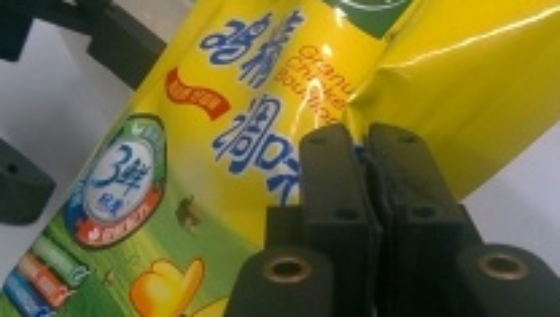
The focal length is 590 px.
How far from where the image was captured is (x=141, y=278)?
143mm

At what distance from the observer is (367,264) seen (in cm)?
7.5

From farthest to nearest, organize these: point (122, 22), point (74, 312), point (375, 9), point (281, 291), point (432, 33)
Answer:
point (122, 22) → point (74, 312) → point (375, 9) → point (432, 33) → point (281, 291)

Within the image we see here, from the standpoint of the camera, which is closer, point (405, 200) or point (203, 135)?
point (405, 200)

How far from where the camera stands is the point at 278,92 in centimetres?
12.9

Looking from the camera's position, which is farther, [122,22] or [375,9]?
[122,22]

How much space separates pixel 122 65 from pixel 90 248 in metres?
0.092

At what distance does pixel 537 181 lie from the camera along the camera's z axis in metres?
0.306

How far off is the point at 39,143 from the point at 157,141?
0.662 ft

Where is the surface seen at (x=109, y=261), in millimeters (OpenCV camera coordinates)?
(-44, 26, 154)

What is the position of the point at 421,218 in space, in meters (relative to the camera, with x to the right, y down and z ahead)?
(0.018, 0.008, 0.073)

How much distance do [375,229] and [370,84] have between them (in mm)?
50

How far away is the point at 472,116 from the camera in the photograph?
0.114m

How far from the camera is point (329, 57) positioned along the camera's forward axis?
12.9 centimetres

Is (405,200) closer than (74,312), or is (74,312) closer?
(405,200)

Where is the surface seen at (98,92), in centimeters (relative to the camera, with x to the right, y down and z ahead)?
(-11.0, -4.1, 36.1)

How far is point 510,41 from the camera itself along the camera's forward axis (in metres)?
0.101

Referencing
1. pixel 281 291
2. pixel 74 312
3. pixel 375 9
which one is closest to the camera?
pixel 281 291

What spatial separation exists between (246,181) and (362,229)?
0.058m

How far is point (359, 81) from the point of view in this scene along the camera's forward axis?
0.125 meters

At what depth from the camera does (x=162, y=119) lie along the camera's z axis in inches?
6.45
